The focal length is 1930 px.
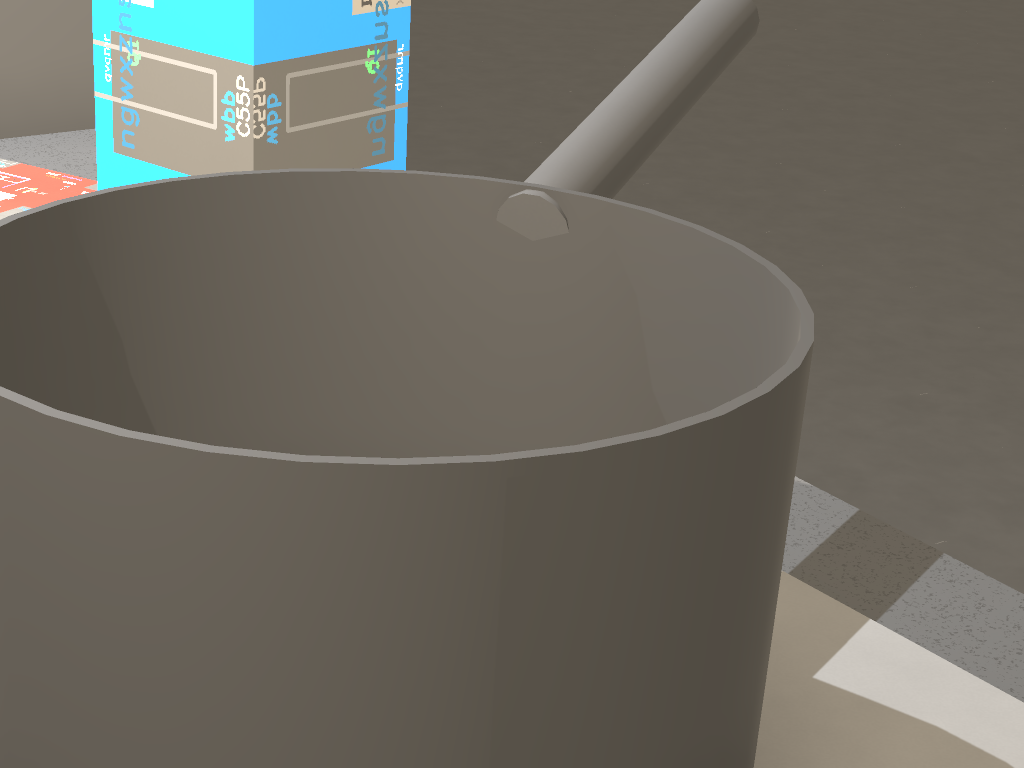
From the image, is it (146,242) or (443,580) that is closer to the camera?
(443,580)

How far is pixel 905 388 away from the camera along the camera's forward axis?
2.617 meters

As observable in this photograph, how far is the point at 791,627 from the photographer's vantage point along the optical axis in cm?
53.7

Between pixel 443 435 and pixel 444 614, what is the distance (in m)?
0.195

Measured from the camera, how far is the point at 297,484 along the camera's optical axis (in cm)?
34.6

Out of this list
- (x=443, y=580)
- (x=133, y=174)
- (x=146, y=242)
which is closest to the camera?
(x=443, y=580)

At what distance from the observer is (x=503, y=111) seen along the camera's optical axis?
13.110ft

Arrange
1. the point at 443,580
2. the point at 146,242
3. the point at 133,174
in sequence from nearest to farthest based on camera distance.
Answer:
the point at 443,580
the point at 146,242
the point at 133,174

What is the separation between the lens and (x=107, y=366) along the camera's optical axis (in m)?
0.510

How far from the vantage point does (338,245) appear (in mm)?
533

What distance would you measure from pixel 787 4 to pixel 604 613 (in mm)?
5138

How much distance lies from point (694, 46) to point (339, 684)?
1.020 feet

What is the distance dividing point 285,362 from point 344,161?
0.284 feet

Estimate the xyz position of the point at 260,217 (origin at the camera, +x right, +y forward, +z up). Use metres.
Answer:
(-0.068, 0.524, 0.045)

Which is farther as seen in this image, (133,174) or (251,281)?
(133,174)

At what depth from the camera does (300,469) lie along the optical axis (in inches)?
13.56

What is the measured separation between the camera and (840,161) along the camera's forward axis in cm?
374.7

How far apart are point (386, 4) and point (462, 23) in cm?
433.3

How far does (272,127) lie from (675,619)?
0.803 feet

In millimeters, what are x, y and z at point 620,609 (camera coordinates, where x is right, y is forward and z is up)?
(21, 375, -44)

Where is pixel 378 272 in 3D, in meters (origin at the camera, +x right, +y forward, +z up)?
(-0.037, 0.536, 0.031)

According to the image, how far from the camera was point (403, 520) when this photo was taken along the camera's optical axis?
349 millimetres
